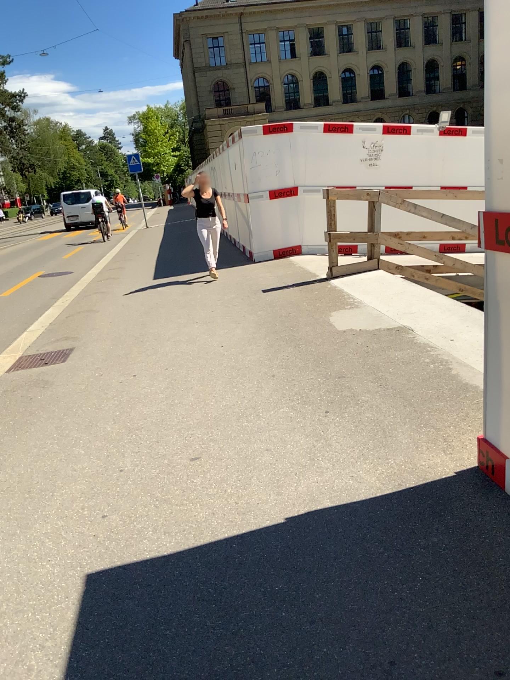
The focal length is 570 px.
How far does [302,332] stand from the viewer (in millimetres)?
4812

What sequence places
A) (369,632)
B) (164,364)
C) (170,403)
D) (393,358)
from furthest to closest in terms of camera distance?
(164,364)
(393,358)
(170,403)
(369,632)

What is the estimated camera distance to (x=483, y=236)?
2.18 metres

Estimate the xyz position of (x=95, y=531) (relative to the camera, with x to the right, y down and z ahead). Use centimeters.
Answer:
(-68, 83, 242)

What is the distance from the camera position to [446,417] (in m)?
3.02

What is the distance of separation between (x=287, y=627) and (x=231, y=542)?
51 cm

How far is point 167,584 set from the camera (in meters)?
2.04

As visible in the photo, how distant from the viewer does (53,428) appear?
11.6 feet

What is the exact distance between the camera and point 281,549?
214 cm

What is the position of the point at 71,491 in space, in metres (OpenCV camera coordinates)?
(-0.90, 0.75, 2.77)

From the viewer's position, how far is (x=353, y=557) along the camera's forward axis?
2047mm

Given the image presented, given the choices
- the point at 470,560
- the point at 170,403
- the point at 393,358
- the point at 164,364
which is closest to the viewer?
the point at 470,560

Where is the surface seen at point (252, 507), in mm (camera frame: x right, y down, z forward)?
(-16, 731, 2443)

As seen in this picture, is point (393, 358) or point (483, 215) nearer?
point (483, 215)

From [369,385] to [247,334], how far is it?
1627 millimetres

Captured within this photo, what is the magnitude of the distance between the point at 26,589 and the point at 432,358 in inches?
111

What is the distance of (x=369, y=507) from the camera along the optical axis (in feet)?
7.64

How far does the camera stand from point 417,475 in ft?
8.27

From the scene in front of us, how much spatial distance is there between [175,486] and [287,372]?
1.49 meters

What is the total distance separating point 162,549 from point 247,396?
1520mm

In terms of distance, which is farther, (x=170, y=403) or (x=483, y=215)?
(x=170, y=403)

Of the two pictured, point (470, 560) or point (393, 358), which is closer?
point (470, 560)

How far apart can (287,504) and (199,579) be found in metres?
0.54
